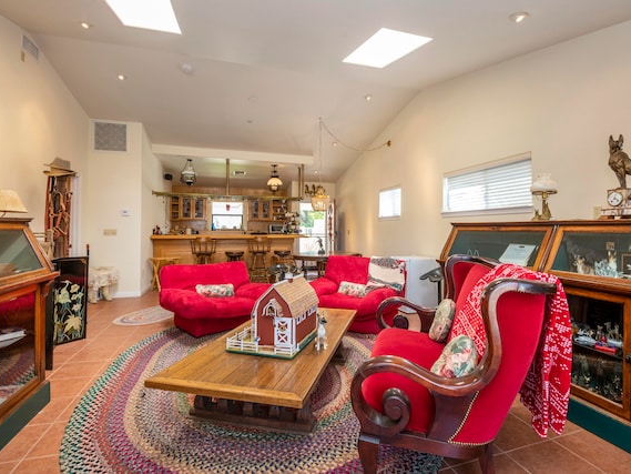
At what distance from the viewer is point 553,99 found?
3.04m

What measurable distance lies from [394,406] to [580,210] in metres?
2.78

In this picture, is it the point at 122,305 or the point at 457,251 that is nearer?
the point at 457,251

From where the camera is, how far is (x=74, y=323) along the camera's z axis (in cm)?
346

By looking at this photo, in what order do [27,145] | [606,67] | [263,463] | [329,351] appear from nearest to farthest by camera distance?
[263,463]
[329,351]
[606,67]
[27,145]

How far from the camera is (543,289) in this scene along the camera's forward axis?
1099mm

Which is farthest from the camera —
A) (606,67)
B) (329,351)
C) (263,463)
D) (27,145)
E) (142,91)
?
(142,91)

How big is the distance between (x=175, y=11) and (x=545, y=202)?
3.58 meters

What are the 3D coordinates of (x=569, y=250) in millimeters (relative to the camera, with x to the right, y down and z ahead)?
(1764, 92, 2103)

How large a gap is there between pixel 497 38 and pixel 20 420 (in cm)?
478

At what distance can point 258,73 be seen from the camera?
4.64 m

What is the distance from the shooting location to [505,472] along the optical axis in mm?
1555

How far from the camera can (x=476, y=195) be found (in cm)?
407

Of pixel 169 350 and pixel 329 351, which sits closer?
pixel 329 351

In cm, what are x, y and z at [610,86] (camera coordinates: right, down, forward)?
(254, -130, 259)

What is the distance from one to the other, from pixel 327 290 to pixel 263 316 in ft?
6.26

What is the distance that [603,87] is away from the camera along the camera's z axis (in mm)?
2639

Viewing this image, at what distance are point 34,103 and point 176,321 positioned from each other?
305cm

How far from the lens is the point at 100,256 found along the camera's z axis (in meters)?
5.55

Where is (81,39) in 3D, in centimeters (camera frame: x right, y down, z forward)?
(-276, -233, 385)

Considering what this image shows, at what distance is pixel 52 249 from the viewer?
4091 millimetres

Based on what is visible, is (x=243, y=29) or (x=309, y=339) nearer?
(x=309, y=339)

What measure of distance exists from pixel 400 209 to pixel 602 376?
160 inches
